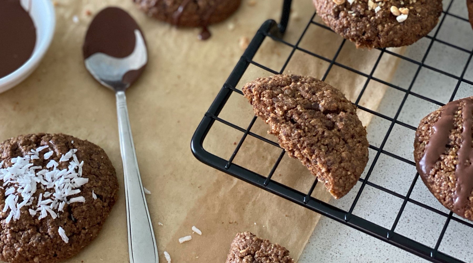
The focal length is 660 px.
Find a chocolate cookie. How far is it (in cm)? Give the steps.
Location: (313, 126)
Opposite edges: (263, 77), (361, 174)
Size in pixels = √((361 - 263)² + (174 - 77)²) = 138 px
True size ≈ 6.5 cm
Distance from the camera = focal length · true size / size in pixels = 660 · 6.5 / 138 = 31.1 cm
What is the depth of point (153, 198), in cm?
36.6
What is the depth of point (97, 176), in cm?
35.2
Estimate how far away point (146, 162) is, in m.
0.379
